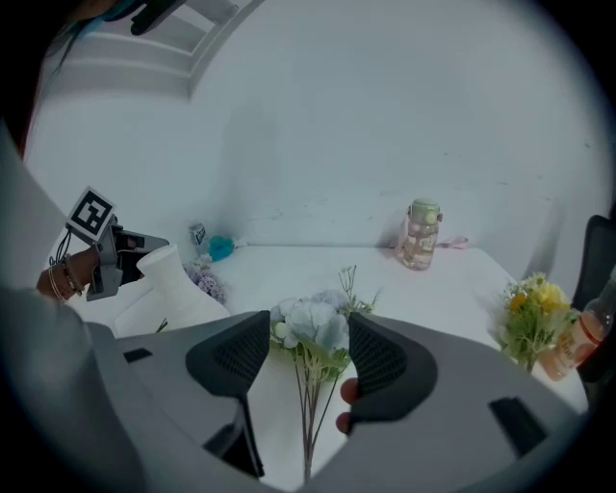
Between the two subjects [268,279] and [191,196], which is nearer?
[268,279]

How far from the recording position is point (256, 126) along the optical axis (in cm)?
42.5

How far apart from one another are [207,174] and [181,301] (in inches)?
26.14

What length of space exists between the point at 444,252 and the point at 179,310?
67.0 centimetres

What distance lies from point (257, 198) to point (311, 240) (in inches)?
10.71

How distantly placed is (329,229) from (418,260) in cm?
30.1

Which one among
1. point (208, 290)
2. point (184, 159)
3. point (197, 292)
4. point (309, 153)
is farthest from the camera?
point (184, 159)

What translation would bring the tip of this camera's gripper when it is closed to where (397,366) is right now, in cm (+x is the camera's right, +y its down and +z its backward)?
(4.5, 0.0, 6.0)

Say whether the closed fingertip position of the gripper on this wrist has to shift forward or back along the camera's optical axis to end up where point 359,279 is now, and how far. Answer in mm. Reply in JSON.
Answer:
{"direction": "forward", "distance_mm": 247}

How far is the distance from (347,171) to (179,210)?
70.4cm

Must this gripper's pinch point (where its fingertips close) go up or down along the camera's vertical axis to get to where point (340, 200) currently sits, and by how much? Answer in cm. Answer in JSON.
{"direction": "up", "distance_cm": 19.6}

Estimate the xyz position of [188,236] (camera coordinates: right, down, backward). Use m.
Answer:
(-0.557, -0.035, -0.556)

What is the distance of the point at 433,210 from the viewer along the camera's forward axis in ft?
0.872

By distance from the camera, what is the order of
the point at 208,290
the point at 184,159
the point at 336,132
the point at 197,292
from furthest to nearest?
the point at 184,159
the point at 336,132
the point at 208,290
the point at 197,292

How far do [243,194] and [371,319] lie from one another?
62.7 cm

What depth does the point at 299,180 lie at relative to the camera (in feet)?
1.557

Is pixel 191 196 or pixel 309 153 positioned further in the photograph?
pixel 191 196

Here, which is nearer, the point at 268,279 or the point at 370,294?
the point at 370,294

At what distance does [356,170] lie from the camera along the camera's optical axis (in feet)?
1.344

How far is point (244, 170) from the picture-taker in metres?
0.513

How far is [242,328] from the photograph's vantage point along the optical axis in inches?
2.63

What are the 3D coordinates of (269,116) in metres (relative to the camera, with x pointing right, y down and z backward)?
(-0.140, -0.440, -0.400)

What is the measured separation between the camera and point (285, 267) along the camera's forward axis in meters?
0.456

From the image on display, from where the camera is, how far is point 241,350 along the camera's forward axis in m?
0.063

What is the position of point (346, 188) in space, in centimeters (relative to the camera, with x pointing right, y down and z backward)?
(12.0, -17.9, -44.2)

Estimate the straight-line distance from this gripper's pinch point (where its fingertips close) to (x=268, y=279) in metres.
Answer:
0.323

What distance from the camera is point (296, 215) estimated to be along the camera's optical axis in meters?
0.533
